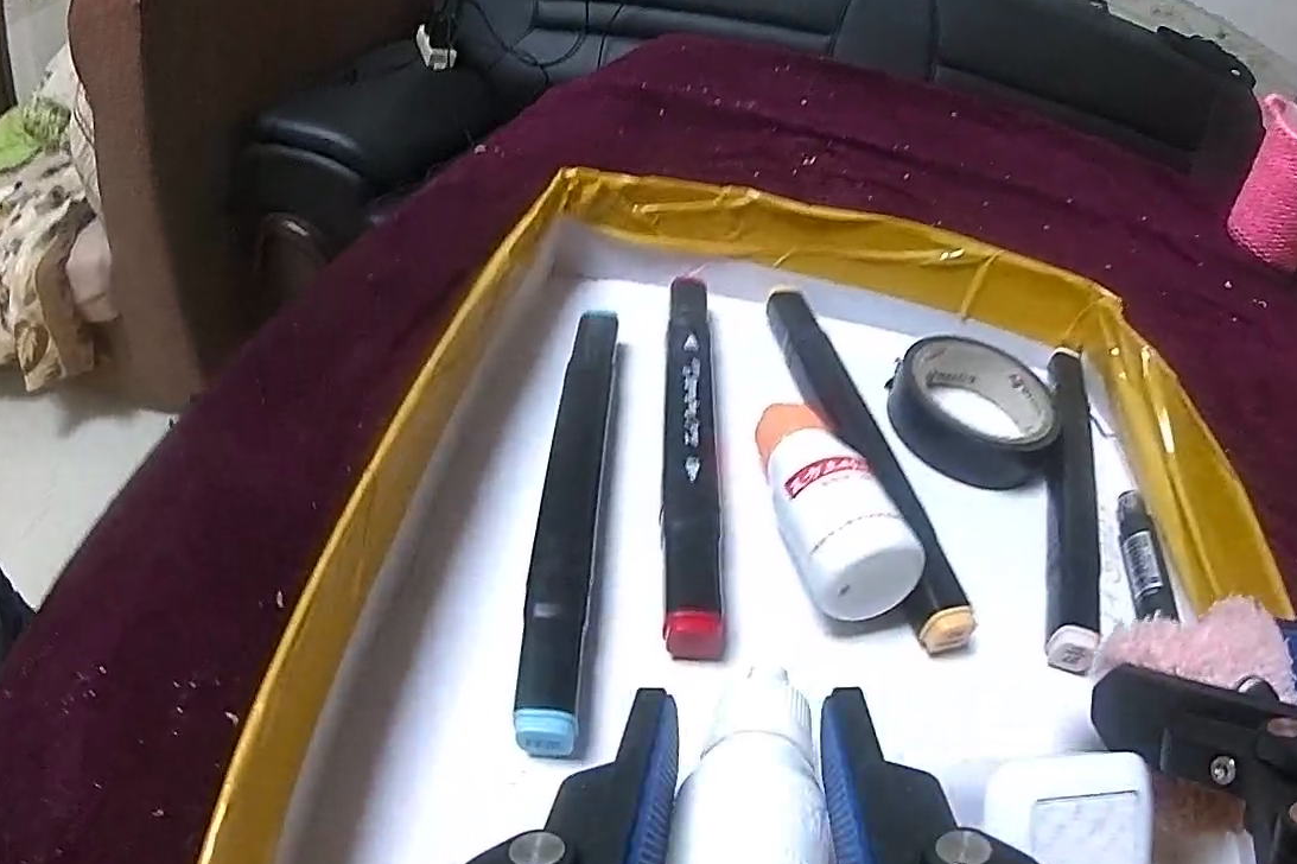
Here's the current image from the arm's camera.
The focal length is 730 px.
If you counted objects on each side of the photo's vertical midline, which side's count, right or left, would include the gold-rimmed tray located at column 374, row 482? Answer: left
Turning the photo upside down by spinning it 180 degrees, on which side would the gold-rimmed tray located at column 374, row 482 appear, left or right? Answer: right
